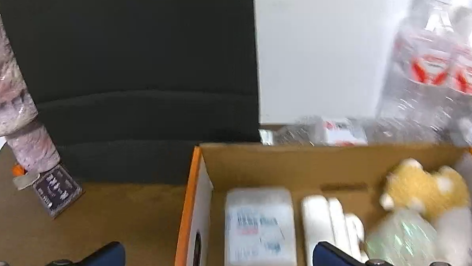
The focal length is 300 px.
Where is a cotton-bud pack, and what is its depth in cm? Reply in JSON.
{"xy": [259, 234], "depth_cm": 25.2}
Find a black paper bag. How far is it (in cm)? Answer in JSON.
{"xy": [127, 36], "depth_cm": 22.7}
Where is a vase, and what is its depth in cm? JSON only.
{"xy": [0, 96], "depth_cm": 27.9}
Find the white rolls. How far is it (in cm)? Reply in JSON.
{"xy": [330, 222], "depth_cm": 26.7}
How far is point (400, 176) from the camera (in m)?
0.270
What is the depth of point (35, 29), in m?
0.221
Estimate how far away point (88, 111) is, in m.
0.291
